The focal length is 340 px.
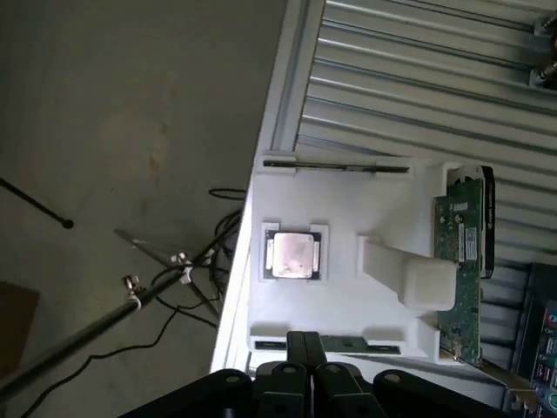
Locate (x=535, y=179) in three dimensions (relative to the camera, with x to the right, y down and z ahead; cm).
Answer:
(26.5, -3.4, 34.8)

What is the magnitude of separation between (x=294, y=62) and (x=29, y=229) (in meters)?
1.272

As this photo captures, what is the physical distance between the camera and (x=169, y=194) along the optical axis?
1210mm

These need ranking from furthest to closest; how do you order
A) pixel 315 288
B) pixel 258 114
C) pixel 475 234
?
pixel 258 114, pixel 315 288, pixel 475 234

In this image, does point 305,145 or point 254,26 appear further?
point 254,26

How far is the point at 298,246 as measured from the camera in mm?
323

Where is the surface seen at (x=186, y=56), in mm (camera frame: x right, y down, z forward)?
(-329, -566, 1229)

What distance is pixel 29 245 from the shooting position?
3.972 ft

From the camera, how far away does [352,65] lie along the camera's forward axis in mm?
349

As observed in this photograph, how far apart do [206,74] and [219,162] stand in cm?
32.3

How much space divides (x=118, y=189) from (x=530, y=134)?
1.199 metres

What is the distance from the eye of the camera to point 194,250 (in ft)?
3.938

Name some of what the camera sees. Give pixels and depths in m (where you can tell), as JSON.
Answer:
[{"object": "ram", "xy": [459, 261]}, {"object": "white holder", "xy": [349, 208], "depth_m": 0.337}]

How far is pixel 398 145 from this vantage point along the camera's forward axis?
1.142ft

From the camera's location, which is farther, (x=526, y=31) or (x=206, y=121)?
(x=206, y=121)

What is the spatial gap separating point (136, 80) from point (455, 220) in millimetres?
1249

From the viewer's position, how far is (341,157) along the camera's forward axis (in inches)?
13.60

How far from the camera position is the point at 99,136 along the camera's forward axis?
4.024 ft
